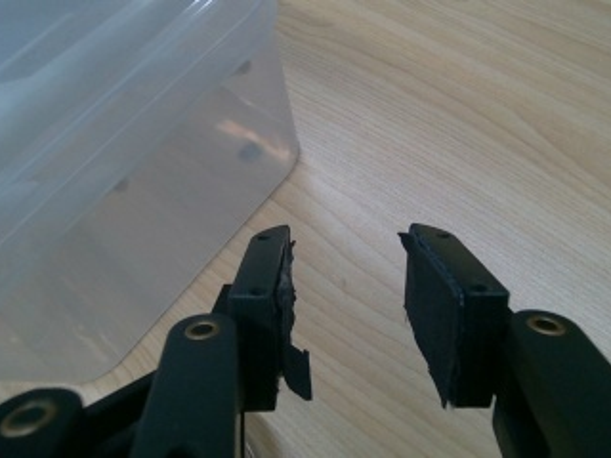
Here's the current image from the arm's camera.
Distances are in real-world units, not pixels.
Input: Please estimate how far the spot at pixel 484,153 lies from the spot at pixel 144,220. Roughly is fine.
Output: Around 7 inches.
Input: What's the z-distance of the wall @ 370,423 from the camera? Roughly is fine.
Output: No wall in view, so I can't say.
